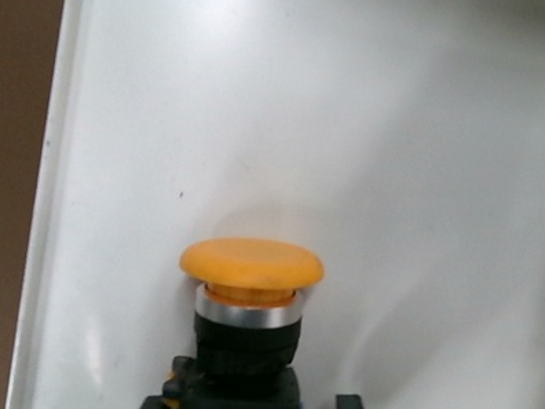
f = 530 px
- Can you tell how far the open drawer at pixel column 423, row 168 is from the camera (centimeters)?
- 16.2 centimeters
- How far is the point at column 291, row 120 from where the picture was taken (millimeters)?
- 160 millimeters
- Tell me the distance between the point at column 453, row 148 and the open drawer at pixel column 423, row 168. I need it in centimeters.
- 1.1 centimeters
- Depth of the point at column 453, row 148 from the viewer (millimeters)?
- 162 millimeters
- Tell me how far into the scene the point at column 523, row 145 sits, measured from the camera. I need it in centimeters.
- 16.3 centimeters
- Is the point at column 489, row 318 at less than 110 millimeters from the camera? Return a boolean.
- false
